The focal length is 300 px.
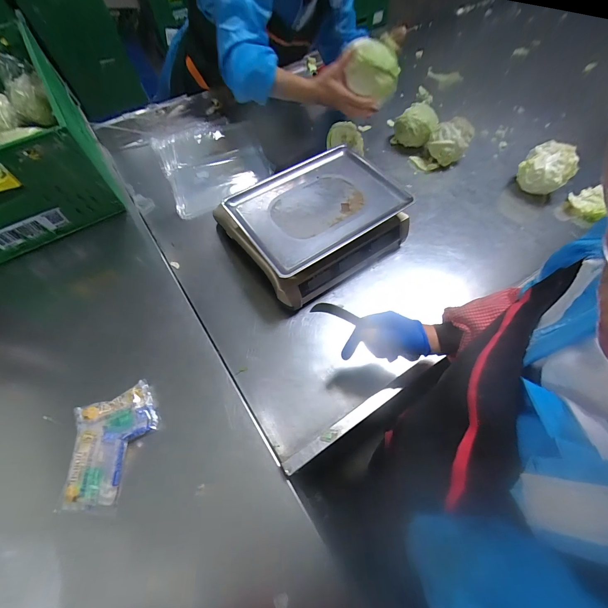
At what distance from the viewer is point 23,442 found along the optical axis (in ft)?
2.482

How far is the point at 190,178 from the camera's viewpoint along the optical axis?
80.8 centimetres

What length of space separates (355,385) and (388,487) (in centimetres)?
17.0

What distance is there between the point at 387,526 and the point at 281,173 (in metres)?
0.659

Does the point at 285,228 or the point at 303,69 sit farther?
the point at 303,69

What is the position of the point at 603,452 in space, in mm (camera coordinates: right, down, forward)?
(140, 69, 141)

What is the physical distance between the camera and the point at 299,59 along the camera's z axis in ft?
2.766

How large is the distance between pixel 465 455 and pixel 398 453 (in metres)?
0.293

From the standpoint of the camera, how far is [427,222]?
0.717m

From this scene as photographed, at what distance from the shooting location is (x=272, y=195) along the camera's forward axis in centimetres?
63.4

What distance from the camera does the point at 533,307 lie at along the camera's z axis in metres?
0.269

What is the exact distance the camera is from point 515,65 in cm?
89.3

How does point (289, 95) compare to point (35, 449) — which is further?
point (35, 449)

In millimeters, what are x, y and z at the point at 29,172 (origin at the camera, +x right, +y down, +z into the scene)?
(-532, -254, 585)

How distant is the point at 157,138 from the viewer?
0.898 meters

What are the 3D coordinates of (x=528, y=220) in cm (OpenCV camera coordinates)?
(52.7, -19.6, 70.9)

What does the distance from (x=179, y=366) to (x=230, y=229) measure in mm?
306

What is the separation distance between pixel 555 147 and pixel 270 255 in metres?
0.674

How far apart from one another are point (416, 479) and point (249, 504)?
26.5 cm

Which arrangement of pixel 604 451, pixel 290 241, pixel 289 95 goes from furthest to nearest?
pixel 289 95 > pixel 290 241 > pixel 604 451

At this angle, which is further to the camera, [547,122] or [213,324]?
[547,122]

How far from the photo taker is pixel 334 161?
667 millimetres

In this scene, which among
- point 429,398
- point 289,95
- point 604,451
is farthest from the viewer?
point 289,95
